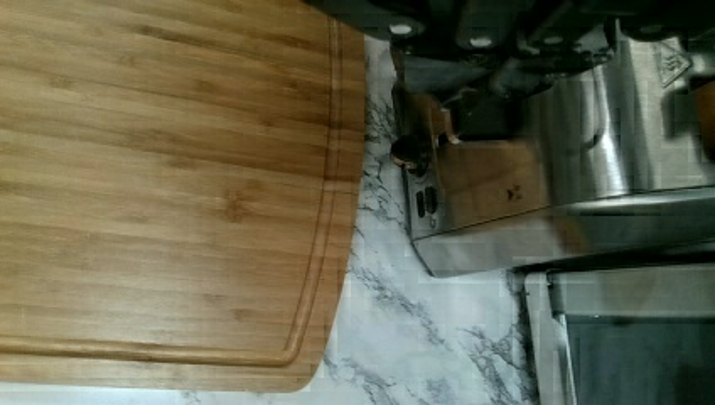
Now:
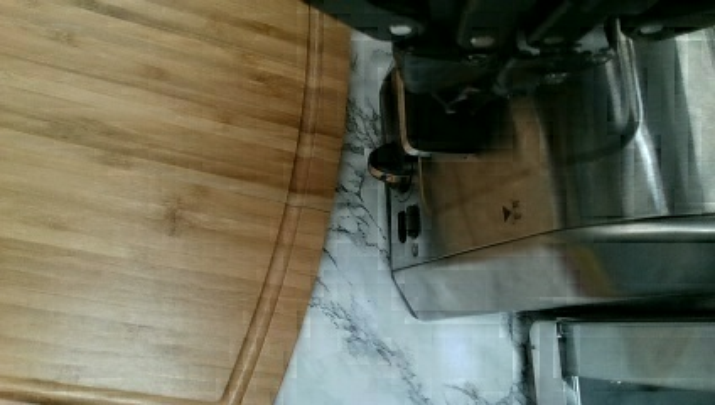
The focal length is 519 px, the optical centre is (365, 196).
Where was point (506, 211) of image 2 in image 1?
[510, 193]
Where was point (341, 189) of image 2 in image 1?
[364, 174]
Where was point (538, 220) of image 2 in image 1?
[535, 199]
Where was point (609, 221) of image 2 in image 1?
[587, 199]
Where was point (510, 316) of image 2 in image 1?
[507, 271]
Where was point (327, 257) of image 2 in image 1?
[356, 231]
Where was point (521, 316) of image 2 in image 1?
[516, 270]
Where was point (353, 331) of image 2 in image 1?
[381, 290]
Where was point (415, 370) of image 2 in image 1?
[432, 318]
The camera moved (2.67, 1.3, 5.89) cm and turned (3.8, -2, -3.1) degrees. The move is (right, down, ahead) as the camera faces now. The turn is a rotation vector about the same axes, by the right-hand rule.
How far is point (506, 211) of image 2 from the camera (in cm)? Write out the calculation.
Same point in image 1: (510, 193)
Lens distortion: small
With the camera's turn undone = (510, 193) rotated by (-3.8, 2, 3.1) degrees = (529, 236)
Parallax in y = 236 - 211 = 25 px
Pixels from centre = 236 - 196 = 40 px
Depth = (focal length × move down - pixels from centre × move ahead) / parallax = (519 × 1.3 - 40 × 5.89) / 25 = (674.7 - 235.6) / 25 = 439.1 / 25 = 17.6 cm
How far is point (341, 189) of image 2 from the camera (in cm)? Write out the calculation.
Same point in image 1: (364, 174)
Lens distortion: small
With the camera's turn undone = (364, 174) rotated by (-3.8, 2, 3.1) degrees = (382, 209)
Parallax in x = 382 - 341 = 41 px
Pixels from centre = 382 - 365 = 17 px
Depth = (focal length × move right - pixels from centre × move ahead) / parallax = (519 × 2.67 - 17 × 5.89) / 41 = (1385.73 - 100.13) / 41 = 1285.6 / 41 = 31.4 cm
